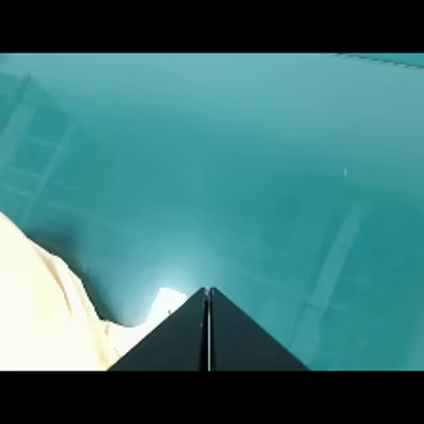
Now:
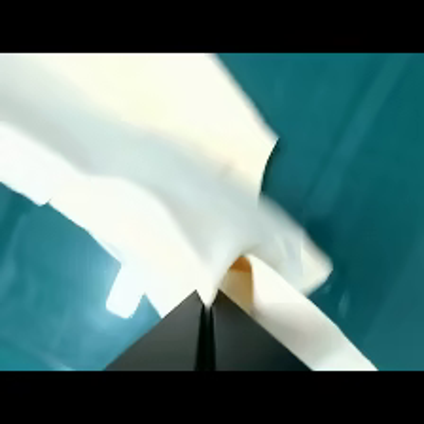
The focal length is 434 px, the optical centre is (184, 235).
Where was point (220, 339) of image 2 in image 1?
on the gripper
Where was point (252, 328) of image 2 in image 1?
on the gripper
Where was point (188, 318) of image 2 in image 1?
on the gripper
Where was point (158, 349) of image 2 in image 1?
on the gripper
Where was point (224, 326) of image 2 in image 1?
on the gripper
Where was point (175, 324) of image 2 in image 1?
on the gripper
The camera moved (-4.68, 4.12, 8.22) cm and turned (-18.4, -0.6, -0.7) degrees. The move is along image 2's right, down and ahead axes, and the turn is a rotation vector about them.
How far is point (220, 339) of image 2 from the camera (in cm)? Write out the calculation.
Match in image 1: it moves with the camera, so can't triangulate
Depth by eye ~ 12.5 cm
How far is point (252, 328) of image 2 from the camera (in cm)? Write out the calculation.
Match in image 1: it moves with the camera, so can't triangulate
Depth by eye ~ 12.9 cm
